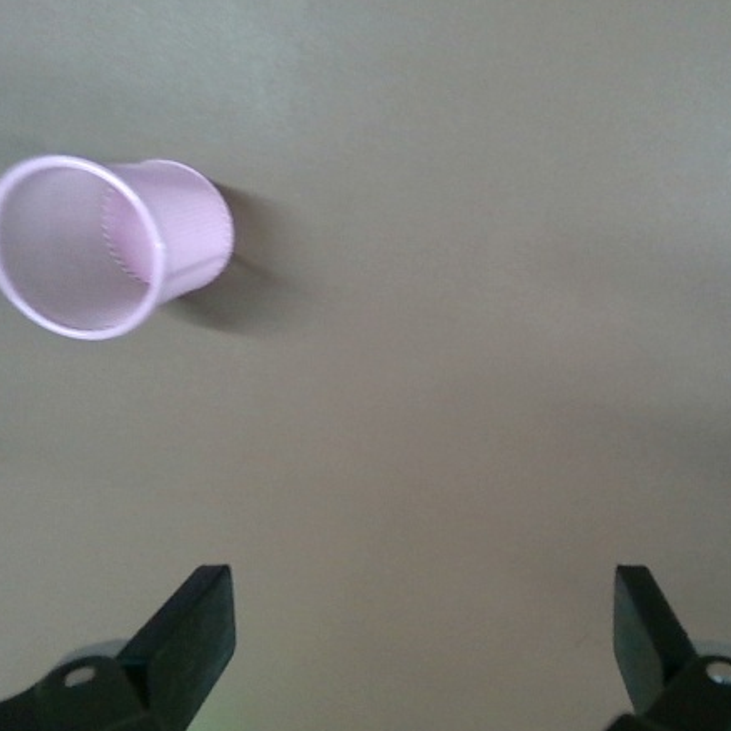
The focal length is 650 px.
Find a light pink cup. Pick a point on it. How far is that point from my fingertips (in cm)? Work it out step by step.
Where the fingertips would meet: at (424, 607), depth ≈ 16.4 cm
Light pink cup: at (90, 242), depth ≈ 38.8 cm
Ahead = object depth - fingertip depth = 38.8 - 16.4 = 22.4 cm
Right of the fingertips ≈ -21.6 cm
Down from the fingertips ≈ -13.5 cm
Straight-line distance = sqrt(ahead^2 + right^2 + down^2) = sqrt(22.4^2 + (-21.6)^2 + (-13.5)^2) = 33.9 cm
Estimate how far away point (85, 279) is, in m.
0.375
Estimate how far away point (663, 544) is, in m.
0.463
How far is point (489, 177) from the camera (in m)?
0.388
